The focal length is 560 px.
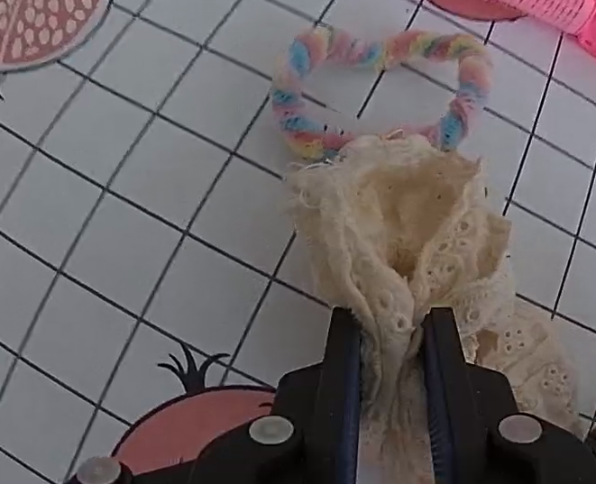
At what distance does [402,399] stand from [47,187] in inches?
4.85

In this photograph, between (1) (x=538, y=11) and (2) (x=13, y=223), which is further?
(1) (x=538, y=11)

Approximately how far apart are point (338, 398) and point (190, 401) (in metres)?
0.074

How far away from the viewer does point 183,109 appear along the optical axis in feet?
0.568

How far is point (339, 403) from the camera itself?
3.58 inches

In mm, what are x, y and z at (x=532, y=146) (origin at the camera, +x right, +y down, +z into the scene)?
(83, -33, 183)

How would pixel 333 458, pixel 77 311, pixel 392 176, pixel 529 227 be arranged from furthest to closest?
pixel 529 227 → pixel 77 311 → pixel 392 176 → pixel 333 458

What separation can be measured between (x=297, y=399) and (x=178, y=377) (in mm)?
69

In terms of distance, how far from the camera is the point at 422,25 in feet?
0.624

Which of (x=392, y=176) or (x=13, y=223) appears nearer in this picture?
(x=392, y=176)

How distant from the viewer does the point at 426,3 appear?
0.193m

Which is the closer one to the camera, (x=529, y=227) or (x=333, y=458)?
(x=333, y=458)

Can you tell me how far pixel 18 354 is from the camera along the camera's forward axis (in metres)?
0.150

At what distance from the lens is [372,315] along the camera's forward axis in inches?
4.27

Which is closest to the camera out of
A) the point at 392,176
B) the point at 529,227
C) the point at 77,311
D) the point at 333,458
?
the point at 333,458

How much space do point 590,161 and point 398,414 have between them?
13.0cm

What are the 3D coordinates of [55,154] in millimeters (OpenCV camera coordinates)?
(-79, -26, 165)

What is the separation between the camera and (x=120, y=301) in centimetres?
15.7

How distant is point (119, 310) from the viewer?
0.514 ft

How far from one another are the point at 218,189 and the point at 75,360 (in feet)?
0.223

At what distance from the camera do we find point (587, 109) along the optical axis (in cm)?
19.0

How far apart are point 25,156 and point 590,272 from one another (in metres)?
0.194

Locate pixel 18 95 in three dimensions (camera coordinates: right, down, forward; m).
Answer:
(-0.098, -0.047, 0.169)
